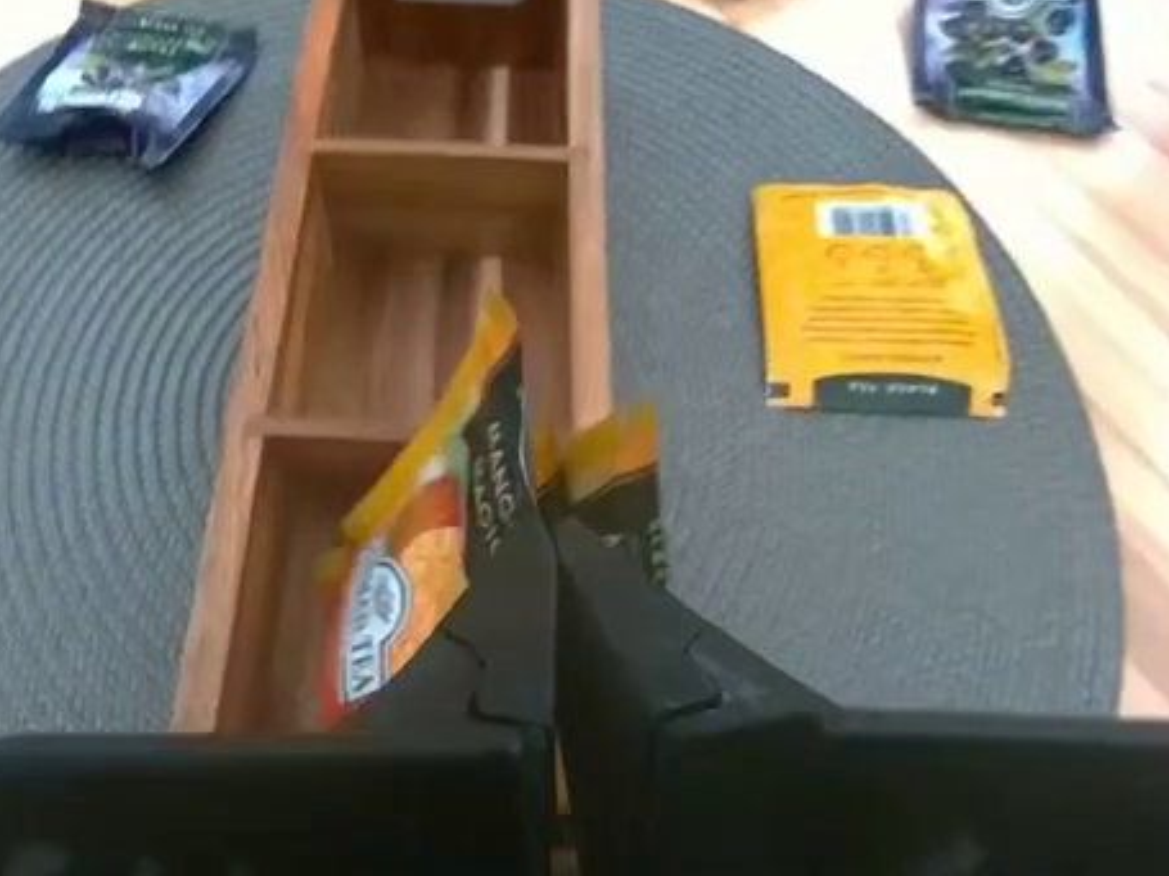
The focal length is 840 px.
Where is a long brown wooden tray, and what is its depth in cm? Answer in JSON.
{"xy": [438, 199], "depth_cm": 21.6}
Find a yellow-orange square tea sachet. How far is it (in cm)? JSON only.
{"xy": [882, 332], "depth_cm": 23.1}
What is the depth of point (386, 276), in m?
0.235
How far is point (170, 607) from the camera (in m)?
0.200
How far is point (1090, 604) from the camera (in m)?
0.204
